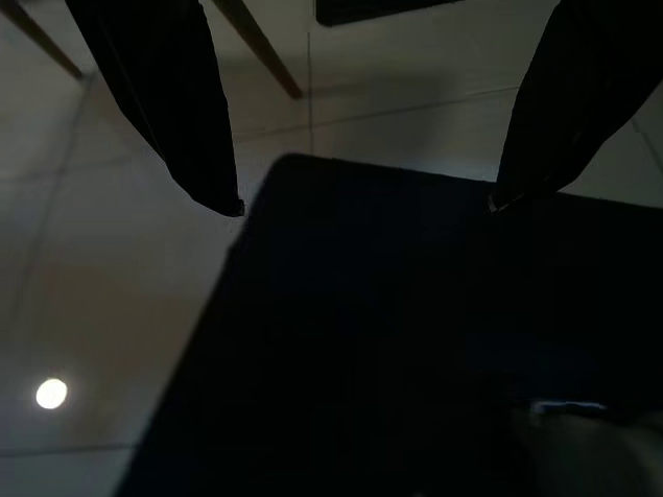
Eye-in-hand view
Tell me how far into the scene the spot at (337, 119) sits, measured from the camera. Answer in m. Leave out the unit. 0.863
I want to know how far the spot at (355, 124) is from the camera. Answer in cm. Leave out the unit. 85.4
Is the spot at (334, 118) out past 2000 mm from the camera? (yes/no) no
